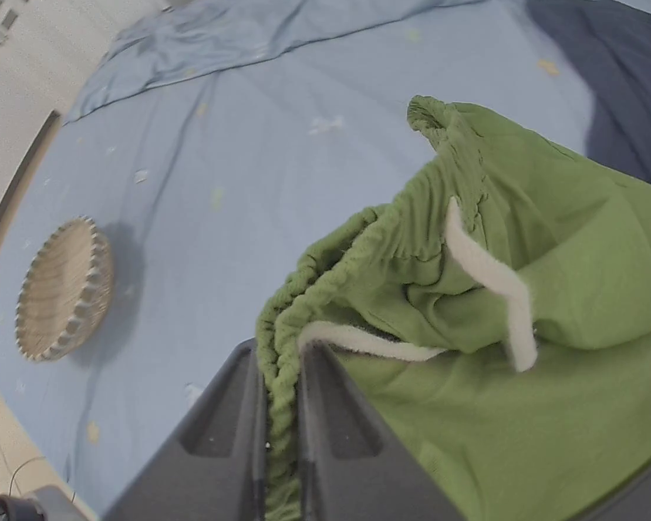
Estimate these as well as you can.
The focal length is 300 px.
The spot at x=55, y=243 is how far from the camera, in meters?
0.481m
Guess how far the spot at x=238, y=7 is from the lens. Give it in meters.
0.542m
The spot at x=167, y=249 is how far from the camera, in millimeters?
444mm
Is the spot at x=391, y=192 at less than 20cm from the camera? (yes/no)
No
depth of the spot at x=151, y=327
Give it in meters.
0.408m
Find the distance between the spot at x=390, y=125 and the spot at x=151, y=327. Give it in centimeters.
44.5cm
